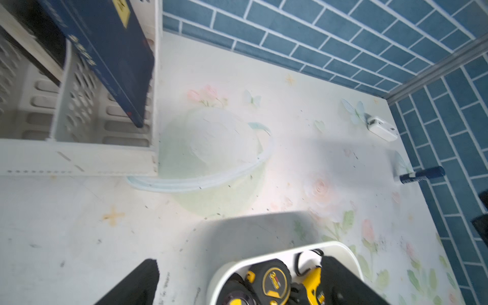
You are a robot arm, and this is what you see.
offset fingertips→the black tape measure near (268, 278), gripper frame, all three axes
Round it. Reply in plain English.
Looks like 0.04 m right, 0.15 m down and 0.08 m forward.
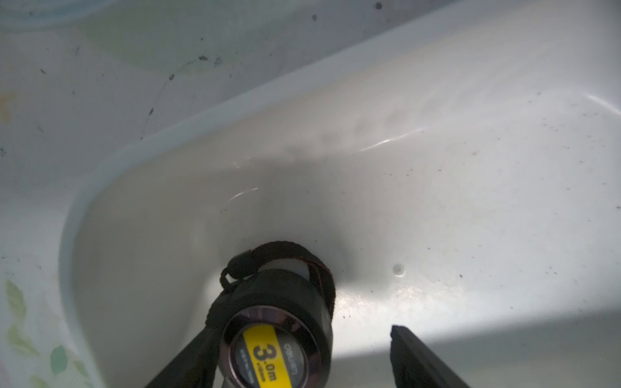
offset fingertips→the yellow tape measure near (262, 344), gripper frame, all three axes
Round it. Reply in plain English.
Looks like 0.02 m left, 0.00 m down and 0.00 m back.
